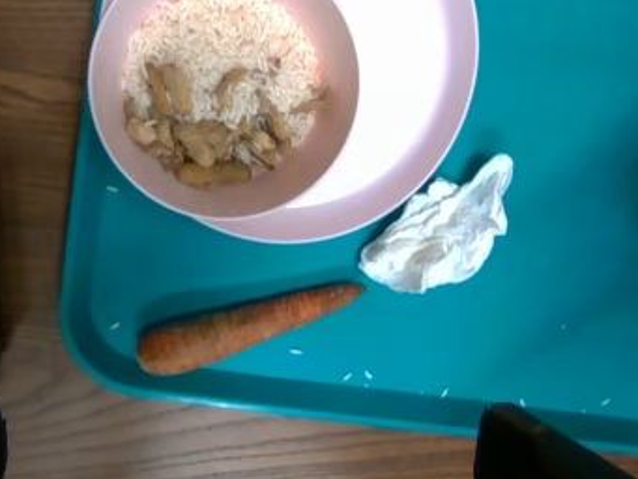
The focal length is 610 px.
Question: How wide must the gripper open to fit around the white tissue (centimetres)? Number only.
Answer: 4.9

Question: What is the length of the white tissue at its widest or tallest, whichever is longer (centimetres)? Number only.
Answer: 9.1

Question: Please tell me the depth of the white tissue as seen from the camera. Measure in centimetres. Number only.
Answer: 32.0

Question: Guess how far the carrot is from the lens. Measure in centimetres. Number only.
Answer: 31.9

